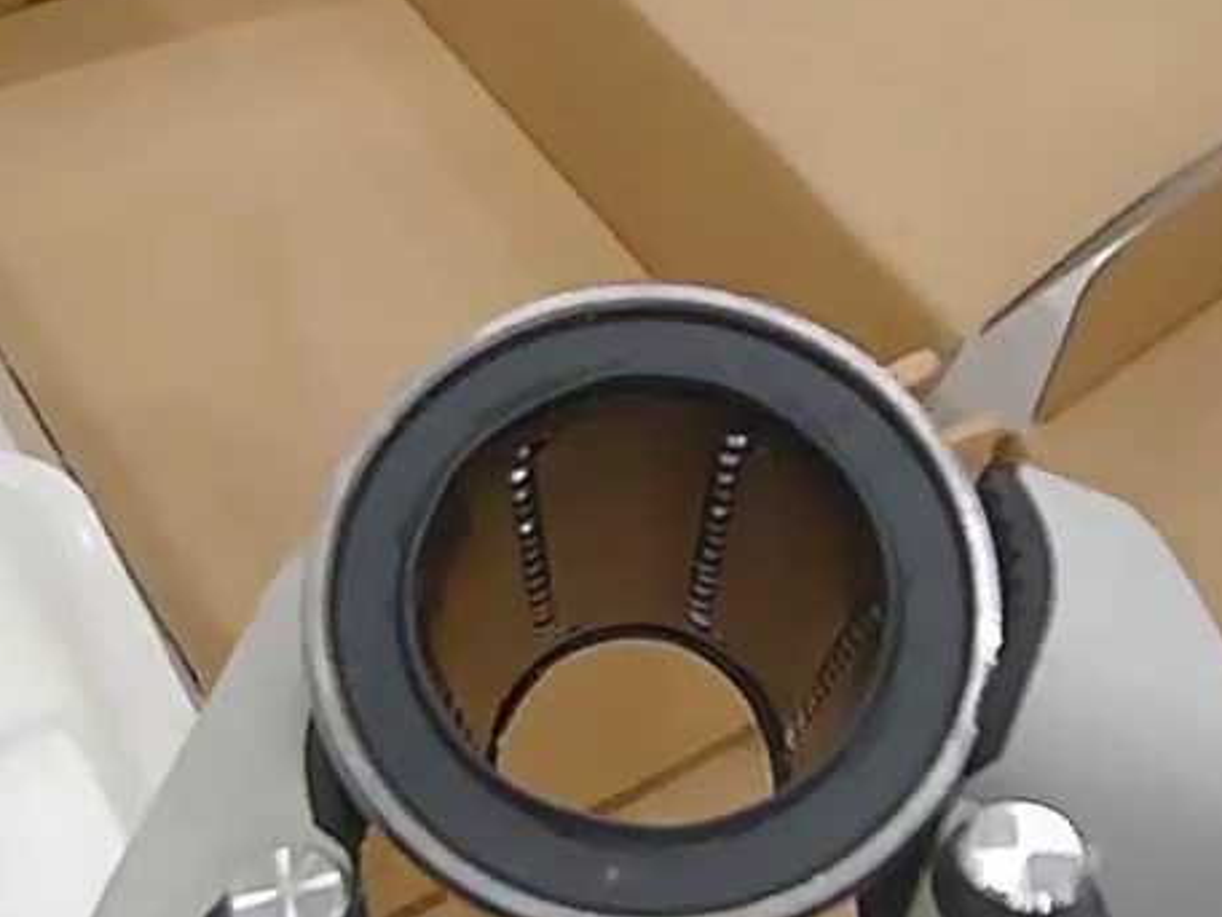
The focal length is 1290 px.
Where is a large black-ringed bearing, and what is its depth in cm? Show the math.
Location: (623, 360)
Opposite edges: (306, 615), (1000, 615)
Apparent size = 1000 - 306 = 694 px
Real size ≈ 5.1 cm
Depth = focal length · real size / apparent size = 1290 · 5.1 / 694 = 9.5 cm
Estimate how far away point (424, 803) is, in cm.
9.0
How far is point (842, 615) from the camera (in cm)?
10.7
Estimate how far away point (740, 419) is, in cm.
10.2
